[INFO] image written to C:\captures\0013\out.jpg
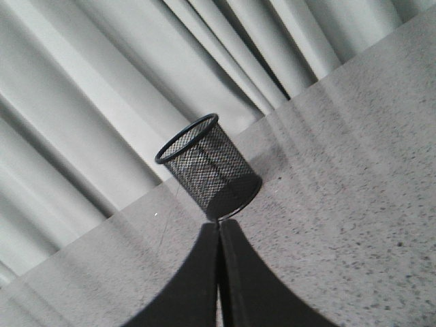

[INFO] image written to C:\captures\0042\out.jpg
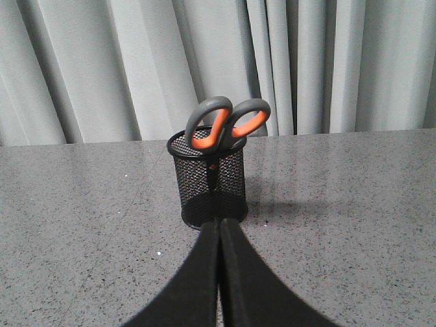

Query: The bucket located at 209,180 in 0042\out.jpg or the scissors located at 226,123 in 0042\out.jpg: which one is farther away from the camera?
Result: The bucket.
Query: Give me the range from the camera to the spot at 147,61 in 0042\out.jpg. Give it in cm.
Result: Approx. 58.0 centimeters.
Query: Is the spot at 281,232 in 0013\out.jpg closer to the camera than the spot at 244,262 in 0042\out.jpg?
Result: No.
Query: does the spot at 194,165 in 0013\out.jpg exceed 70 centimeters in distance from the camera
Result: No.
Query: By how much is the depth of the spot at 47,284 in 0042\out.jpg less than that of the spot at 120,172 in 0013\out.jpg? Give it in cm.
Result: 35.8 centimeters.
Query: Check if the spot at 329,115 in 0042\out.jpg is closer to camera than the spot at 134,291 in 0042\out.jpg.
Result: No.
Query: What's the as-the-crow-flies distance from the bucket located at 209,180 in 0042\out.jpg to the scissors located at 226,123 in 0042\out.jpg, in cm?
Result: Approx. 7.8 centimeters.
